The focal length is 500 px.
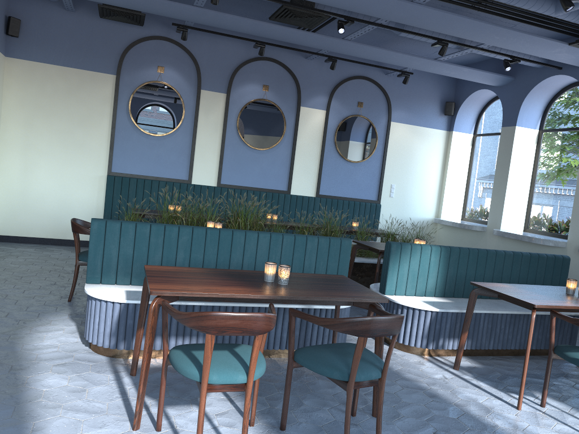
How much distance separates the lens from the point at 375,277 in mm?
5619

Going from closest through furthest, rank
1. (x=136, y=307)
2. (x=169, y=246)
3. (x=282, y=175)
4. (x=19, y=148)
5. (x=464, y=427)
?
(x=464, y=427) → (x=136, y=307) → (x=169, y=246) → (x=19, y=148) → (x=282, y=175)

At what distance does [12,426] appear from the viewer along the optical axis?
2580 mm

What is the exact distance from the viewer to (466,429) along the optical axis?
3.14m

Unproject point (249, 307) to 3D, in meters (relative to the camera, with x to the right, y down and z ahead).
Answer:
(-0.31, 0.69, 3.83)

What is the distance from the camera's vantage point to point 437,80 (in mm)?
9459

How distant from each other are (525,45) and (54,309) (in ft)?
19.9

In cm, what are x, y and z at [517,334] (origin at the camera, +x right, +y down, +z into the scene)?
(214, 111, 472)

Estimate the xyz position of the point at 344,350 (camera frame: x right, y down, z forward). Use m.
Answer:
(0.31, 0.77, 2.89)

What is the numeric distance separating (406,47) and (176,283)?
7.16m

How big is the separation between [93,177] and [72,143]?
0.58 metres

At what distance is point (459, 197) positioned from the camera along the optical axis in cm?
978

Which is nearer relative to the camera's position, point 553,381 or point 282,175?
point 553,381

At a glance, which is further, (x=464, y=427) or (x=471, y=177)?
(x=471, y=177)

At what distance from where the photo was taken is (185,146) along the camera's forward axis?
26.6 feet

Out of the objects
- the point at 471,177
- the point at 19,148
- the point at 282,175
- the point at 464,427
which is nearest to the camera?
the point at 464,427

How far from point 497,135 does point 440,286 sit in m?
5.30

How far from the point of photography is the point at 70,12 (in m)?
7.38

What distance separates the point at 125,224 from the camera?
152 inches

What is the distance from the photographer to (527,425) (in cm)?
330

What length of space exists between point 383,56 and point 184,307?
212 inches

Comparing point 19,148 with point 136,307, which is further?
point 19,148

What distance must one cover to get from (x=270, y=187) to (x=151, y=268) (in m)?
5.54
